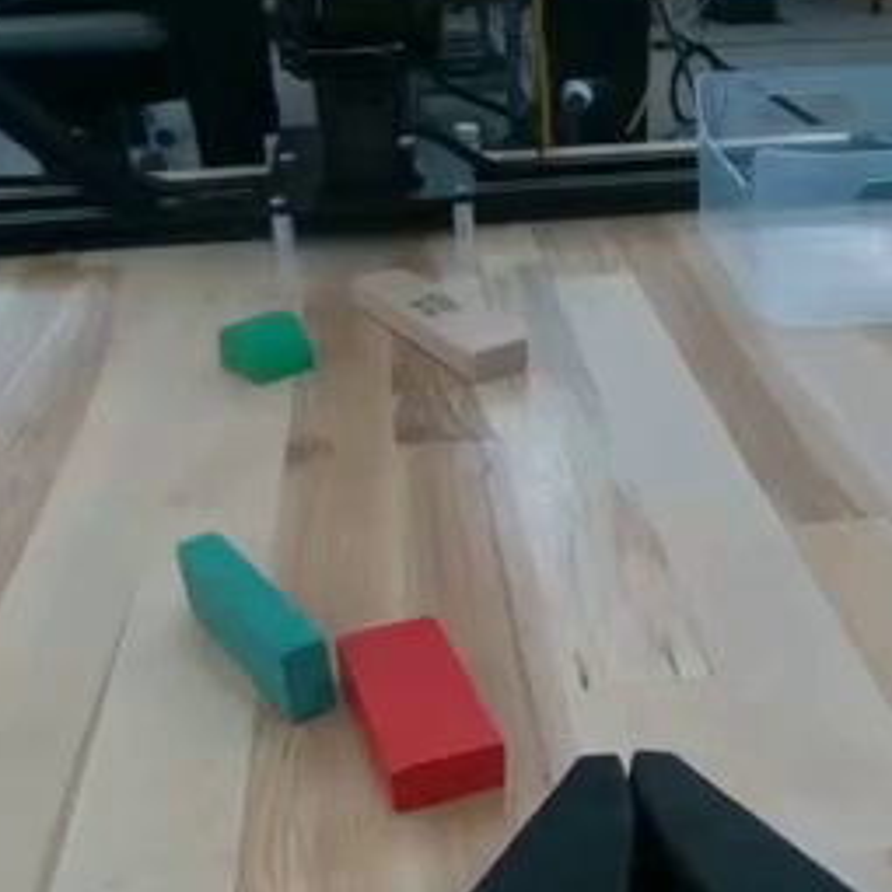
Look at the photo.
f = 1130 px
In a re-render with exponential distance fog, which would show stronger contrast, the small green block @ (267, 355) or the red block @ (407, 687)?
the red block
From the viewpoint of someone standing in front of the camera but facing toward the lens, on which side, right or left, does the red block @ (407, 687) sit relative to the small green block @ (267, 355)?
left
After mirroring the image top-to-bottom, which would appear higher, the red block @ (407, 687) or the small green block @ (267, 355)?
the red block
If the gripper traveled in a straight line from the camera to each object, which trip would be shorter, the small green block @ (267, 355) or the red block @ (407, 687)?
the red block
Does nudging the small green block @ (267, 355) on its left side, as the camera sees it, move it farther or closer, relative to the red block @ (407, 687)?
closer
